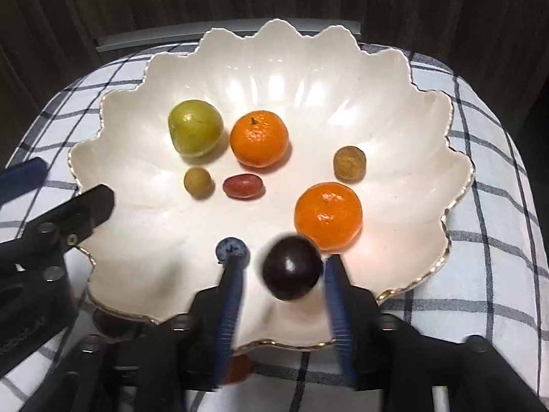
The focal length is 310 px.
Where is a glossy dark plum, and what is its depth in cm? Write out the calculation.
Position in the image: (292, 266)
Opposite edges: (269, 289), (314, 245)
Apparent size = √((314 − 269)² + (289 − 245)²) = 63 px
True size ≈ 2.4 cm
Distance from the camera = focal length × true size ÷ apparent size = 310 × 2.4 ÷ 63 = 11.8 cm
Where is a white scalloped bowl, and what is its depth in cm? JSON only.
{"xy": [336, 95], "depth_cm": 27.7}
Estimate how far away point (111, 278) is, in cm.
16.1
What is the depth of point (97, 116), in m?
0.32
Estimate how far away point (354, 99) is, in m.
0.27
